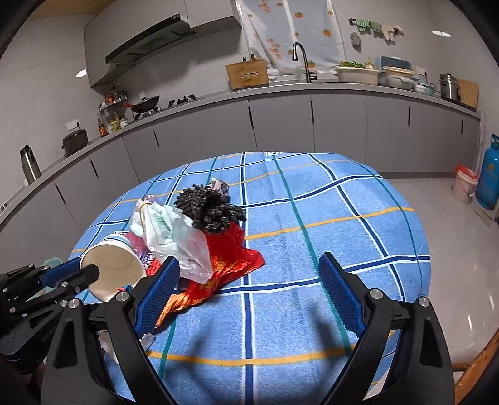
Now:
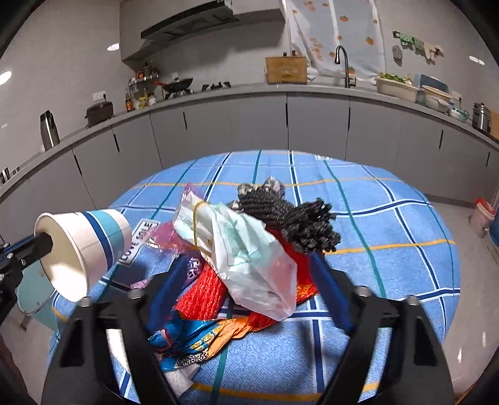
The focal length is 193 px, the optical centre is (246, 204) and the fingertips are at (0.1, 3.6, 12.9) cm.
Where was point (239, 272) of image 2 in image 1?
[168, 248]
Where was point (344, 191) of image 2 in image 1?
[286, 180]
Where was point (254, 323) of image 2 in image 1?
[190, 296]
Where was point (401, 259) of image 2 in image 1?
[340, 232]
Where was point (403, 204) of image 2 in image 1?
[346, 181]
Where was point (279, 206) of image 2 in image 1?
[199, 197]
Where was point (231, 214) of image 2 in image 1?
[158, 207]
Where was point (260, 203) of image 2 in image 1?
[187, 198]
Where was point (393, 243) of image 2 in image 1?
[332, 218]
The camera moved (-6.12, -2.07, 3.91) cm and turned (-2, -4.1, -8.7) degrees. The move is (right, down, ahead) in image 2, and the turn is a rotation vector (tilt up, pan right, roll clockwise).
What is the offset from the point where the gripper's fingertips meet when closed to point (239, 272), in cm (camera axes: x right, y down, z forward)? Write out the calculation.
Match in image 1: (168, 248)
Lens distortion: too large to triangulate
Estimated depth ≈ 11.7 cm
Right of the camera ≈ -0.5 cm
Down from the camera ≈ 4.3 cm
Offset = (right, down, depth) - fingertips = (-0.5, 4.3, 11.7) - (0.1, 3.6, 12.9) = (-0.6, 0.7, -1.2) cm
Would the fingertips close on that exact spot? yes
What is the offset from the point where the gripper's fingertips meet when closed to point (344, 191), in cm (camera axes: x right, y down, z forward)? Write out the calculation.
Match in image 1: (286, 180)
Lens distortion: too large to triangulate
Estimated depth ≈ 29.6 cm
Right of the camera ≈ 16.4 cm
Down from the camera ≈ -2.1 cm
Offset = (right, down, depth) - fingertips = (16.4, -2.1, 29.6) - (0.1, 3.6, 12.9) = (16.3, -5.7, 16.7) cm
Would the fingertips close on that exact spot? no
